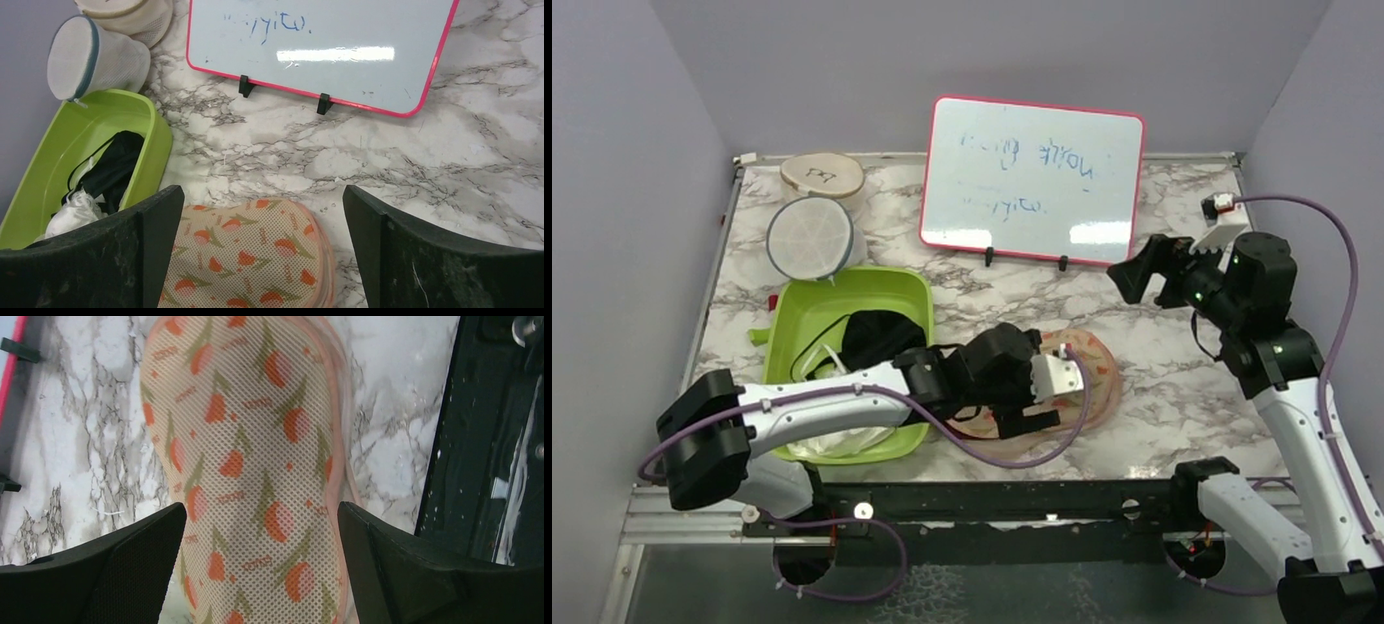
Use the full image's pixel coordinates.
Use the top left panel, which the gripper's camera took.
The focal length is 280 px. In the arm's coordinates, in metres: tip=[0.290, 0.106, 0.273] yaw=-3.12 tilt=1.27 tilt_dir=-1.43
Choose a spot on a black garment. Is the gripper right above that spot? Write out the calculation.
Black garment: pixel (112, 167)
Going straight down, the gripper lands at: (335, 234)
Error right in the picture ≈ -0.379 m
Error up in the picture ≈ 0.126 m
Picture right, in the arm's axes = (cos(yaw), sin(yaw)) = (cos(-3.12), sin(-3.12)) = (-1.000, -0.022)
Picture up, in the arm's axes = (-sin(yaw), cos(yaw)) = (0.022, -1.000)
Move = error right × picture right + error up × picture up = -0.379 × (-1.000, -0.022) + 0.126 × (0.022, -1.000) = (0.382, -0.118) m
New position = tip + move = (0.290, 0.106) + (0.382, -0.118) = (0.672, -0.012) m
Distance to move = √(0.382² + (-0.118)²) = 0.400 m
Lined up (within 0.02 m)? 0.400 ≥ 0.02, so no
